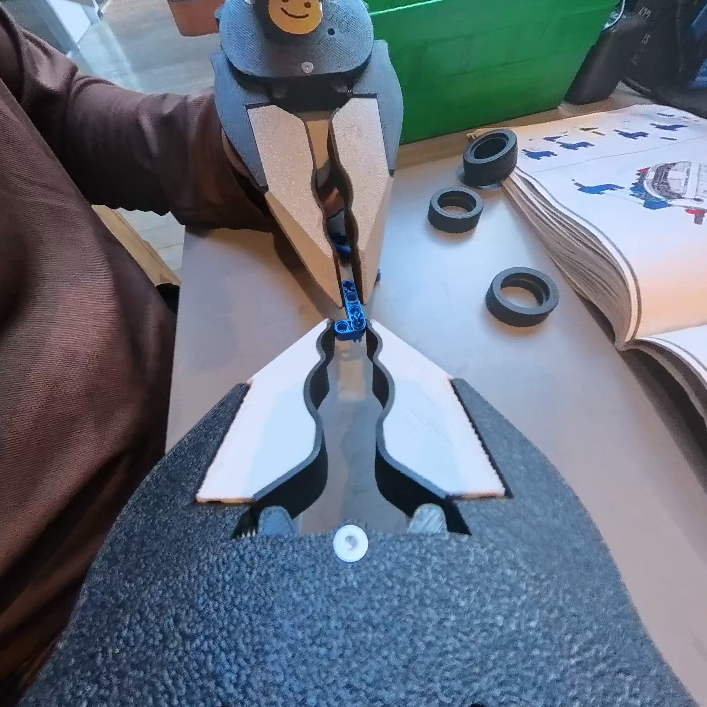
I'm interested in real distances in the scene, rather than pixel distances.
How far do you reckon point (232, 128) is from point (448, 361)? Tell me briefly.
Close to 17.1 cm.
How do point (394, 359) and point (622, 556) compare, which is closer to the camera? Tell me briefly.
I'd say point (394, 359).
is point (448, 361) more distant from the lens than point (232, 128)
yes
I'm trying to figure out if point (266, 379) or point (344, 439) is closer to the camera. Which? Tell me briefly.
Looks like point (266, 379).
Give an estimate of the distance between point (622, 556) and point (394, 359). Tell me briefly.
About 14.6 cm, straight-line.
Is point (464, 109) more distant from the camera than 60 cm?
no
